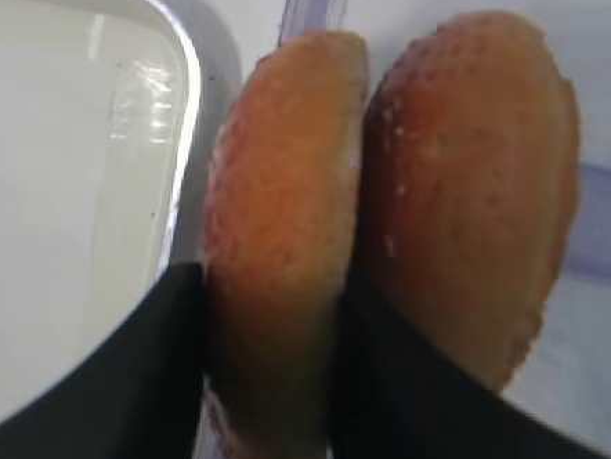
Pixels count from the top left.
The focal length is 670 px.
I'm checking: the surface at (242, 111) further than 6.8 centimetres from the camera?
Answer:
Yep
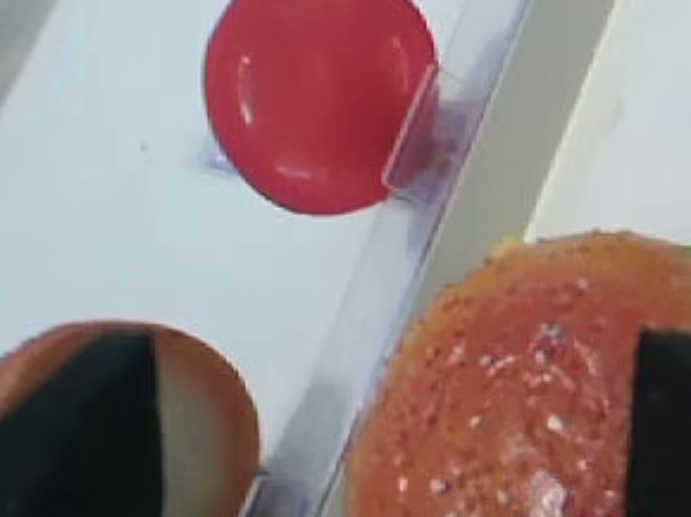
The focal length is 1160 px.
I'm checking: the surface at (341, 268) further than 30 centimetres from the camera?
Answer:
Yep
